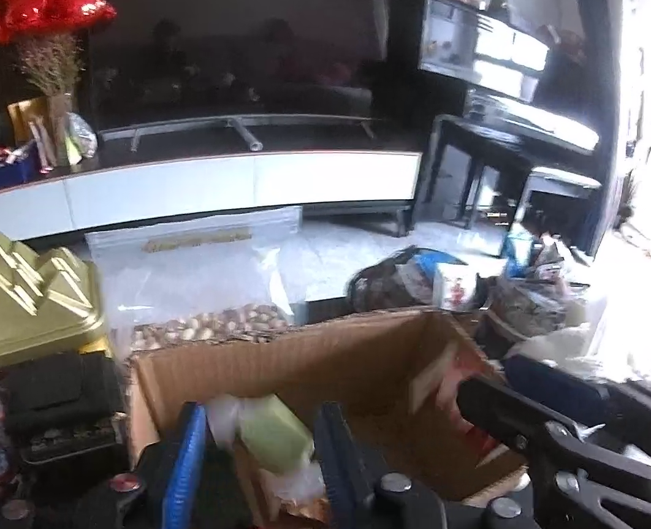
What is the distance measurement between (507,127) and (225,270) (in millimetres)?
1529

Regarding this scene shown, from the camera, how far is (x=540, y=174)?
1.47m

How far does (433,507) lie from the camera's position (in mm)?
64

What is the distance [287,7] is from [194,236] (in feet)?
4.34

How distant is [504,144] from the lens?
1.60m

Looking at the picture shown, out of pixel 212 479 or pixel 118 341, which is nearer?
pixel 212 479

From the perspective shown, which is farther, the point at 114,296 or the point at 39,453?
the point at 114,296

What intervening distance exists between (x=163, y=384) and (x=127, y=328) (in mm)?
146

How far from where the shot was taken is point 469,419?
13.3 cm

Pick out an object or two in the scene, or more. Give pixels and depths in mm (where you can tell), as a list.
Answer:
- gold ridged lid (18, 292): 251 mm
- pale green snack pack (270, 433)

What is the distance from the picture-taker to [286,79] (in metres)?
1.40

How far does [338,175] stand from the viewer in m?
1.37

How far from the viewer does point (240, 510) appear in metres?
0.25

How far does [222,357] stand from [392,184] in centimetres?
135.8

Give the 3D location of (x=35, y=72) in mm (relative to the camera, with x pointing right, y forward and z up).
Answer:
(-940, 890, 725)

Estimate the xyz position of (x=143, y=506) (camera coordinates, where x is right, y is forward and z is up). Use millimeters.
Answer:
(-38, 62, -52)

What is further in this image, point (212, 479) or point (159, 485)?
point (212, 479)

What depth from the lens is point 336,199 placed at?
4.695 feet
